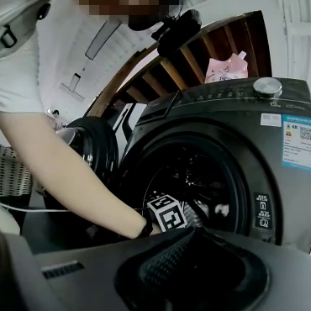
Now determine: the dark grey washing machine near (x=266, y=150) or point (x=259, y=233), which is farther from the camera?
the dark grey washing machine near (x=266, y=150)
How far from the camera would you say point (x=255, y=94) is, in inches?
8.3 in
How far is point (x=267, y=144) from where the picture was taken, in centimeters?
15.6 cm
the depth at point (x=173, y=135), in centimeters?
34.7 cm
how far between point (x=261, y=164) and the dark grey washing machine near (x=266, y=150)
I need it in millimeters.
26 mm
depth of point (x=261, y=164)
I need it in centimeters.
15.7 cm
